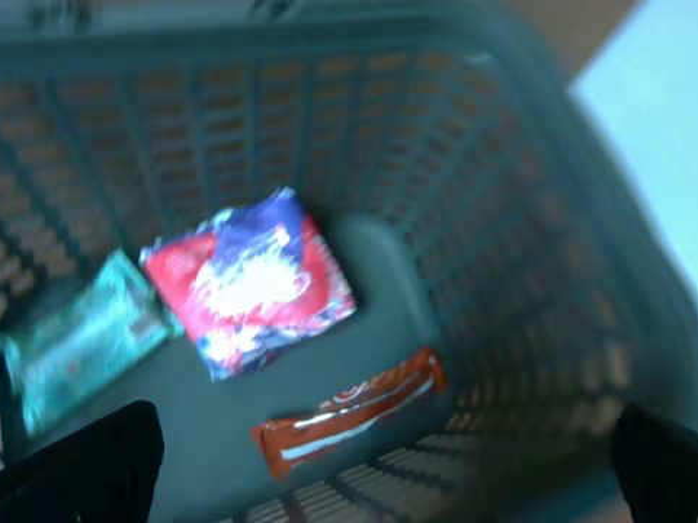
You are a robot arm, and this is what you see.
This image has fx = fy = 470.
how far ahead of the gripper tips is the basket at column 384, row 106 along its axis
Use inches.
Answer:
About 11.1 in
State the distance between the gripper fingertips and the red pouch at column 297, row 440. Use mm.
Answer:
About 324 mm
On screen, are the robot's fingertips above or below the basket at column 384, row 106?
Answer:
Below
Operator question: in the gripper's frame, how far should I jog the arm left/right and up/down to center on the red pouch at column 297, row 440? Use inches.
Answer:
Left: 2.9 in and down: 9.1 in
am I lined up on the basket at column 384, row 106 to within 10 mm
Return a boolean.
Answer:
False
